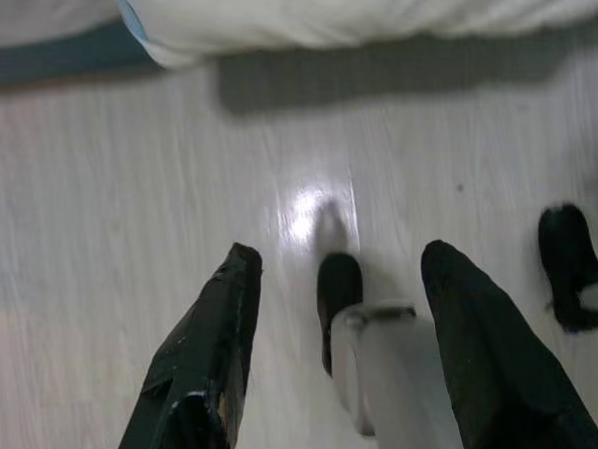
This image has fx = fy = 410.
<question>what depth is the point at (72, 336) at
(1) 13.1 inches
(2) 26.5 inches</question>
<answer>(2)</answer>
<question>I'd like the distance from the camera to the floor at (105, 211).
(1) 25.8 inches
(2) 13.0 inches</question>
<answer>(1)</answer>
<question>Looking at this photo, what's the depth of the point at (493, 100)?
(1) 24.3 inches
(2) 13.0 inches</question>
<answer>(1)</answer>
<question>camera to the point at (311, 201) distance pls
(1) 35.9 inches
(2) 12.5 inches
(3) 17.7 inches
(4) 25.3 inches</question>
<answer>(4)</answer>
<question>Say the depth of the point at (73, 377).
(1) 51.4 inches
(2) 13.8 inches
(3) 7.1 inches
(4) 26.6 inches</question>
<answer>(4)</answer>
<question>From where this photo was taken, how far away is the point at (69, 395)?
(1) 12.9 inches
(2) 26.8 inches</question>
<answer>(2)</answer>
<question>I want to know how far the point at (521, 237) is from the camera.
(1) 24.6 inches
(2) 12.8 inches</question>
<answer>(1)</answer>
